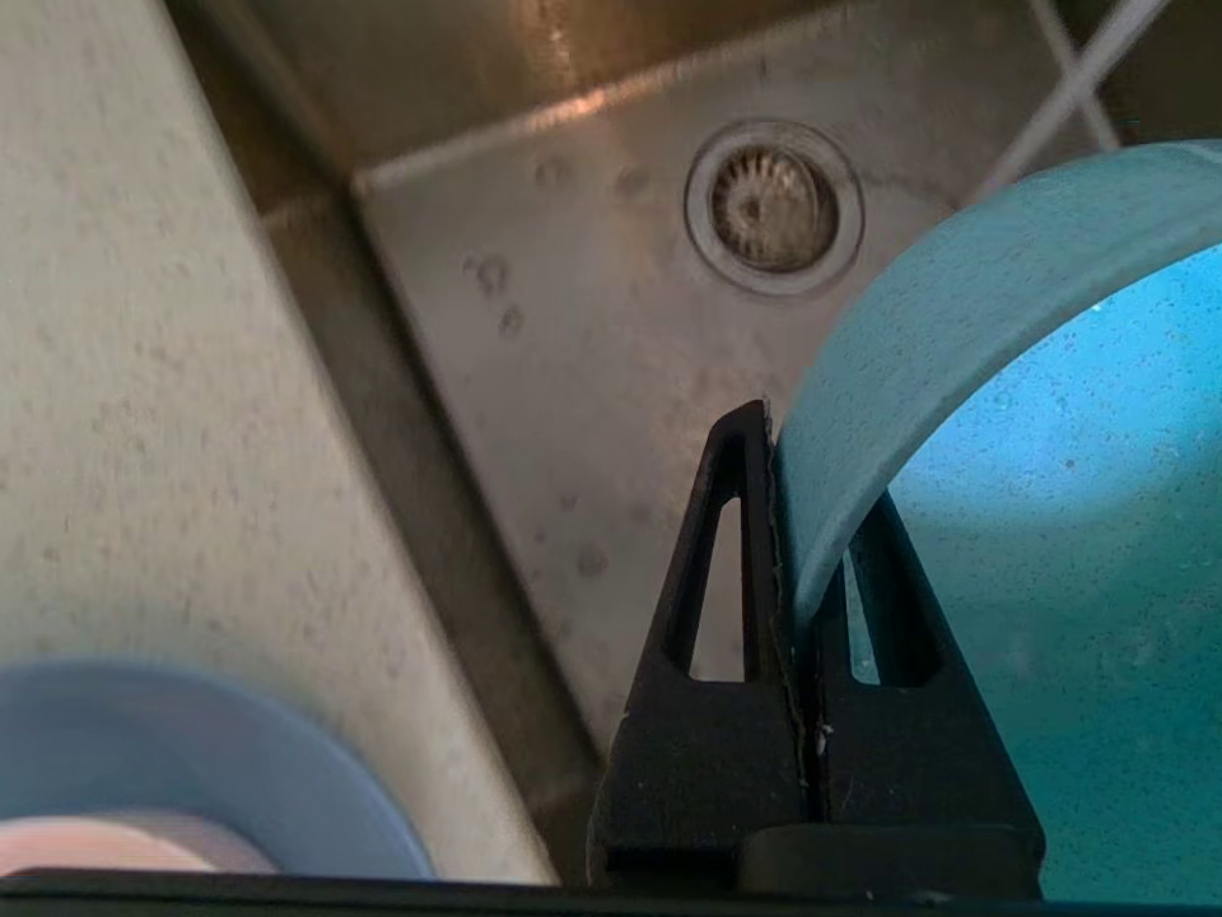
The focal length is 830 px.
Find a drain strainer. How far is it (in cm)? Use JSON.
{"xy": [773, 195], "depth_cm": 51.3}
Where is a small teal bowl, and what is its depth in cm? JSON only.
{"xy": [83, 736], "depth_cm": 21.6}
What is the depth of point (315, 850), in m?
0.226
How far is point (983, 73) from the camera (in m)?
0.547
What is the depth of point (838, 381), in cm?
10.3
